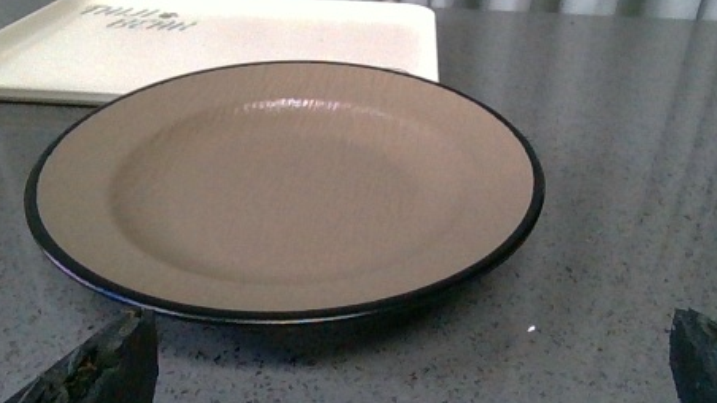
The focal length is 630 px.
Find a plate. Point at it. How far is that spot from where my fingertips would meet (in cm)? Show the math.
Where the fingertips would meet: pixel (399, 327), depth: about 10.0 cm
Plate: pixel (276, 192), depth: about 31.0 cm
Forward = object depth - fingertip depth = 31.0 - 10.0 = 21.0 cm
Right of the fingertips: about -4.4 cm
Down from the fingertips: about -1.9 cm
Straight-line distance = sqrt(forward^2 + right^2 + down^2) = sqrt(21.0^2 + (-4.4)^2 + (-1.9)^2) = 21.5 cm
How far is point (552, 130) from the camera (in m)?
0.429
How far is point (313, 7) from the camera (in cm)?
65.1
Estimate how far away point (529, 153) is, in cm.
29.2
